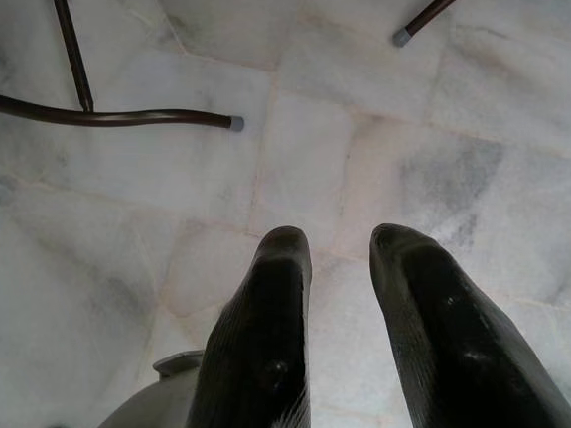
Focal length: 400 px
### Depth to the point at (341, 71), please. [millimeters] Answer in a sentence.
The distance between the lens and the point at (341, 71) is 735 millimetres.

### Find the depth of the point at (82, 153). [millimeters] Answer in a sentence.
In camera coordinates, the point at (82, 153) has a depth of 738 millimetres.

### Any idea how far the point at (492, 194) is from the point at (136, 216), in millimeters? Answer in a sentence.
The distance from the point at (492, 194) to the point at (136, 216) is 616 millimetres.

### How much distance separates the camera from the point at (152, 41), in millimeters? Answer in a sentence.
Along the camera's viewing axis, the point at (152, 41) is 787 millimetres out.

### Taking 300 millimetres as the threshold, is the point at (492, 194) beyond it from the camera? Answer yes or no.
Yes.

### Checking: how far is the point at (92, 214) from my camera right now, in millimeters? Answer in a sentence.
Measured from the camera, the point at (92, 214) is 711 millimetres away.

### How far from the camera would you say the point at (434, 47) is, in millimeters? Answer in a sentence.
The point at (434, 47) has a depth from the camera of 734 millimetres.

